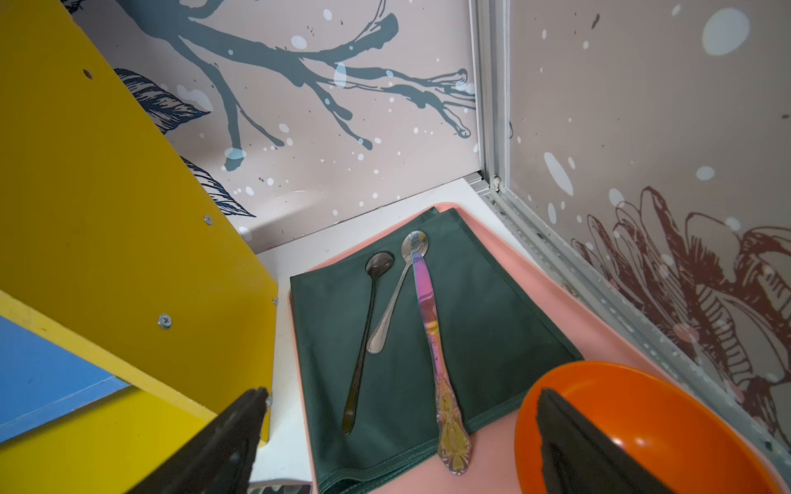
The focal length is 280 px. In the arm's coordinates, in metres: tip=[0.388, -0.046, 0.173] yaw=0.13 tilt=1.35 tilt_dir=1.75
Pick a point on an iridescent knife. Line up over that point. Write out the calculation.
Iridescent knife: at (454, 448)
Going straight down, the gripper lands: below the image
Offset right in the image ≈ 0.011 m
Offset up in the image ≈ 0.029 m
Image right, in the arm's axes = (cos(yaw), sin(yaw)) = (cos(0.13), sin(0.13)) = (0.992, 0.130)
Image up, in the arm's axes = (-sin(yaw), cos(yaw)) = (-0.130, 0.992)
Move = offset right · image right + offset up · image up = 0.011 · (0.992, 0.130) + 0.029 · (-0.130, 0.992) = (0.007, 0.030) m
New position = tip + move = (0.388, -0.046) + (0.007, 0.030) = (0.395, -0.016) m
Length of the move = √(0.007² + 0.030²) = 0.031 m
Already lined up (within 0.02 m)? 0.031 ≥ 0.02, so no
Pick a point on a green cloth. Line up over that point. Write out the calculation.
Green cloth: at (504, 343)
Going straight down, the gripper lands: below the image
Offset right in the image ≈ 0.068 m
Offset up in the image ≈ 0.102 m
Image right, in the arm's axes = (cos(yaw), sin(yaw)) = (cos(0.13), sin(0.13)) = (0.992, 0.130)
Image up, in the arm's axes = (-sin(yaw), cos(yaw)) = (-0.130, 0.992)
Move = offset right · image right + offset up · image up = 0.068 · (0.992, 0.130) + 0.102 · (-0.130, 0.992) = (0.054, 0.110) m
New position = tip + move = (0.388, -0.046) + (0.054, 0.110) = (0.442, 0.064) m
Length of the move = √(0.054² + 0.110²) = 0.123 m
Already lined up (within 0.02 m)? 0.123 ≥ 0.02, so no
